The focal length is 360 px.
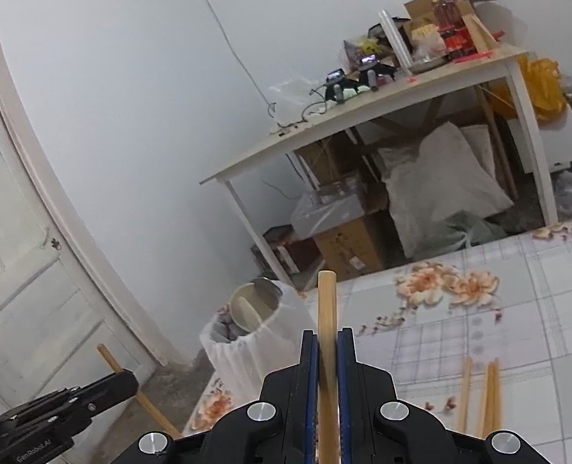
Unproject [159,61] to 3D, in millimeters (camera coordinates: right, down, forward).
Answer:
(-806, -1053, 1920)

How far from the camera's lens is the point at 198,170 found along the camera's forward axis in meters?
2.002

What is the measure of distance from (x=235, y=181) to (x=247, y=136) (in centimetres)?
37.4

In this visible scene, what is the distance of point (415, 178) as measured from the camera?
138.8 cm

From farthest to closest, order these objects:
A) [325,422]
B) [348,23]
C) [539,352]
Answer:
[348,23]
[539,352]
[325,422]

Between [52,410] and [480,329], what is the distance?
0.450 m

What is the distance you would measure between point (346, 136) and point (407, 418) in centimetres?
218.5

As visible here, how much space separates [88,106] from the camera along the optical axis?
152.5 cm

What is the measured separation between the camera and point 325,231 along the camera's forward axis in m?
1.428

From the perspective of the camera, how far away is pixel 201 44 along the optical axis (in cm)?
221.8

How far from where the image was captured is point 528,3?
1.330 m

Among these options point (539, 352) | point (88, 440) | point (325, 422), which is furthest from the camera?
point (88, 440)

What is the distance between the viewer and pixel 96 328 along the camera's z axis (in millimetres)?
1596

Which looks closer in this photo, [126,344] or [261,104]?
[126,344]

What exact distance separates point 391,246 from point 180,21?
205.5 centimetres

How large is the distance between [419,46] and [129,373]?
1673 mm

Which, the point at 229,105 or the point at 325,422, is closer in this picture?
the point at 325,422

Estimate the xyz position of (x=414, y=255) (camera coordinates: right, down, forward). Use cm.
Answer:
(51.4, 9.0, 135.5)

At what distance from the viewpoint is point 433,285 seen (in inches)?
19.19

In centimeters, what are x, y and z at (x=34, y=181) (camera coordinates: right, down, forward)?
(-128.0, -27.1, 144.9)

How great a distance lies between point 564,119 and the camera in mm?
1256

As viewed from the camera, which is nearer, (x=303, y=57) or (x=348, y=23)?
(x=348, y=23)

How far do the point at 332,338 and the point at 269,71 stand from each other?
2.599 meters
